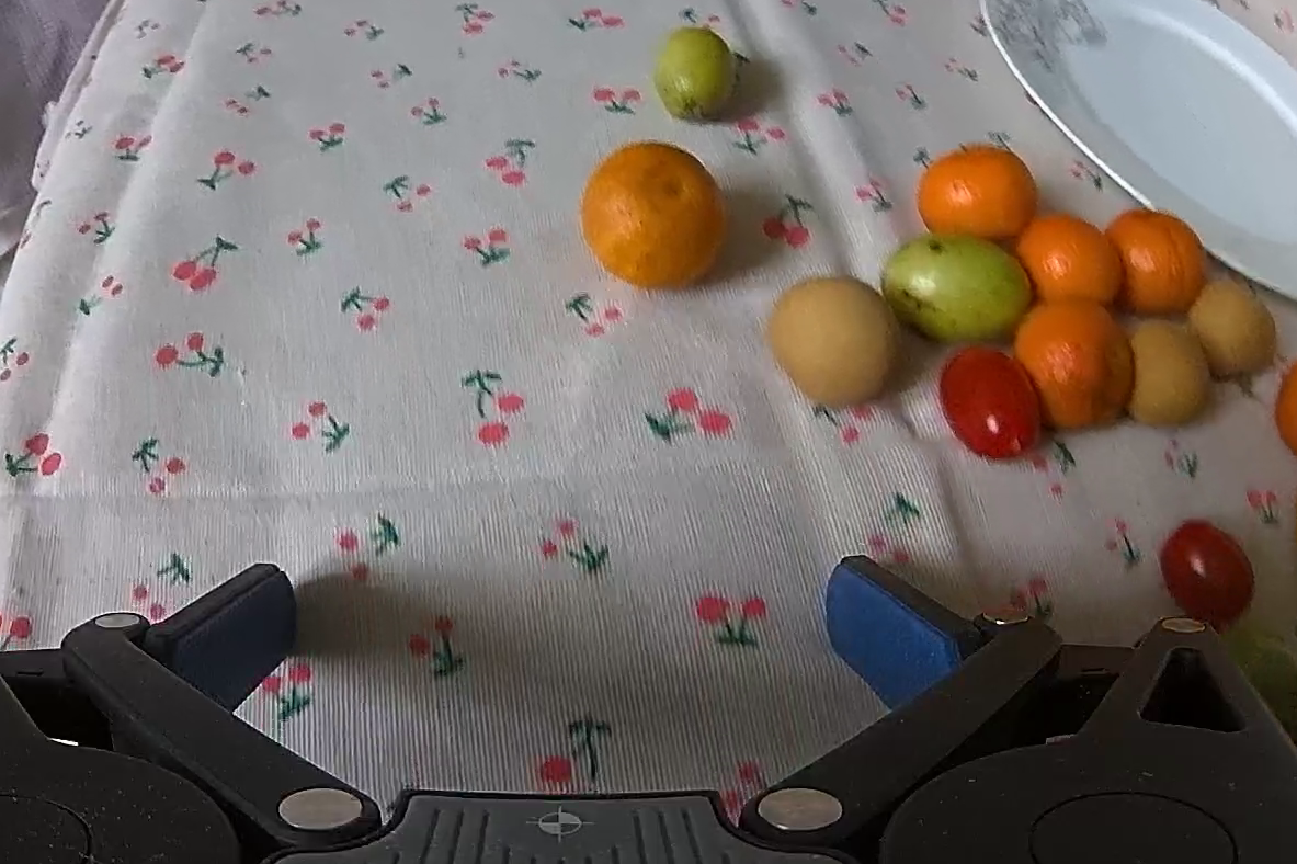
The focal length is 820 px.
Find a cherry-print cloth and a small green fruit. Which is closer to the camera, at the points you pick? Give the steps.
Cherry-print cloth: pixel (315, 325), depth ≈ 19.4 cm
Small green fruit: pixel (698, 68), depth ≈ 22.2 cm
Depths: 19.4 < 22.2
Closer: cherry-print cloth
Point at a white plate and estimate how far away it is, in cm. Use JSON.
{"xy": [1179, 102], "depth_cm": 24.6}
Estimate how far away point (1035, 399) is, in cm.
16.0
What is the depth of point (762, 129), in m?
0.233
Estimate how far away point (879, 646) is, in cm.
11.8
